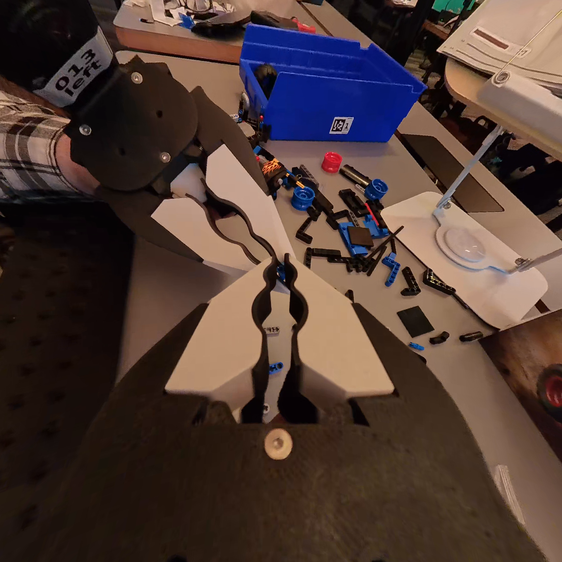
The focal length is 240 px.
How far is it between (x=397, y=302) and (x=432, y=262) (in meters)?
0.097

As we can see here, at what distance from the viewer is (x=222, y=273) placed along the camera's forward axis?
0.266 metres

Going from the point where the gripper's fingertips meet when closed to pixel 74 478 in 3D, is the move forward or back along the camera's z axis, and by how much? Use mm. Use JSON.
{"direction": "back", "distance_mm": 105}

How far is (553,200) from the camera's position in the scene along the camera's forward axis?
1.542 meters

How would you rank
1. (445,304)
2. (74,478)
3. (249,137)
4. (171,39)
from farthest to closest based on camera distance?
1. (171,39)
2. (249,137)
3. (445,304)
4. (74,478)

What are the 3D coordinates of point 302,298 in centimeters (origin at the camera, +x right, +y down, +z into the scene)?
(0.9, 0.7, 9.8)

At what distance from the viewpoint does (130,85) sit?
0.130 meters

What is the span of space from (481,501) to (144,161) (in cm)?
18.5

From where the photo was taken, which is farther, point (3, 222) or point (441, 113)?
point (441, 113)

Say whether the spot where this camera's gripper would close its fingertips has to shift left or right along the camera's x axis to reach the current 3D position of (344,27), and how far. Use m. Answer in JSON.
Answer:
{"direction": "right", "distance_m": 0.231}

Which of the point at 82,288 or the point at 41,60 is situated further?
the point at 82,288

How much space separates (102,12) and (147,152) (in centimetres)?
400.0

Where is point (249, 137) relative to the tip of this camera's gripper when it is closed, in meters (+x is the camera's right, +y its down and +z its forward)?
(-0.049, -0.204, 0.208)

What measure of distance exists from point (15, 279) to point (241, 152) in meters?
0.226

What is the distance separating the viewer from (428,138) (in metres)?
0.550

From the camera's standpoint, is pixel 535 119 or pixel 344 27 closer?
pixel 535 119

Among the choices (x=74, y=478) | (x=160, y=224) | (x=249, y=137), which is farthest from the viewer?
(x=249, y=137)

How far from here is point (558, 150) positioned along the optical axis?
8.47 inches

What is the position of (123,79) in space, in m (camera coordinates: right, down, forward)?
(-0.086, -0.111, 0.129)

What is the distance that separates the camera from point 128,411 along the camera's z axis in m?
0.059

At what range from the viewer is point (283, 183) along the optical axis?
0.364m

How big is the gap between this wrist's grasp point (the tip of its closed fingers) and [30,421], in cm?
19.9

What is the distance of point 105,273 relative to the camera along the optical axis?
223mm

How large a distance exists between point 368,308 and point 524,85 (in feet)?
0.805

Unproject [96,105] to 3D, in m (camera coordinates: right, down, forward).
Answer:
(-0.101, -0.096, 0.129)

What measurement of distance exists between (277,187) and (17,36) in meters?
0.272

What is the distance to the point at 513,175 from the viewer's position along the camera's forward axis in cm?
187.4
